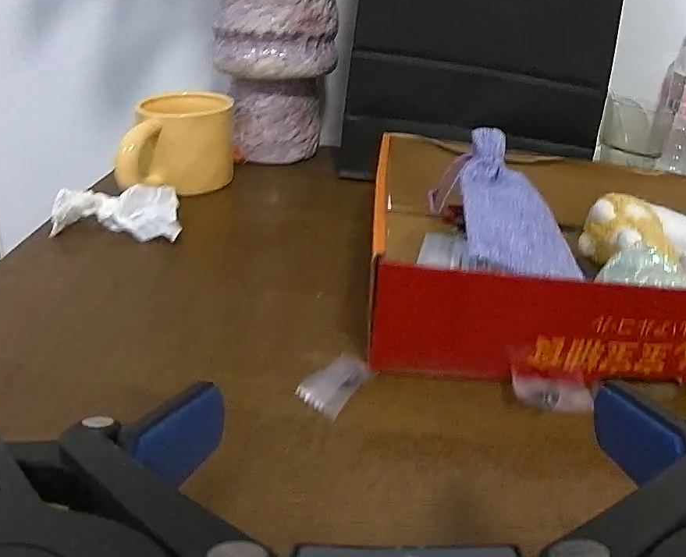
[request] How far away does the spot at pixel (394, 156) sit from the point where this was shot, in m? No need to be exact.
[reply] 0.48 m or so.
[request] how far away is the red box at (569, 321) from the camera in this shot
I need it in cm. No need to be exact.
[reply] I'd estimate 29 cm.
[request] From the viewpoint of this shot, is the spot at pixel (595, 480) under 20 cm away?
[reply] No.
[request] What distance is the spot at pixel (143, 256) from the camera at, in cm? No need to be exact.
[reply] Roughly 42 cm from the viewpoint.
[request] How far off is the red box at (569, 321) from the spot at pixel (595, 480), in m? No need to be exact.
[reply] About 0.08 m, straight-line.
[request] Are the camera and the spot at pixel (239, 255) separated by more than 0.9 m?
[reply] No.
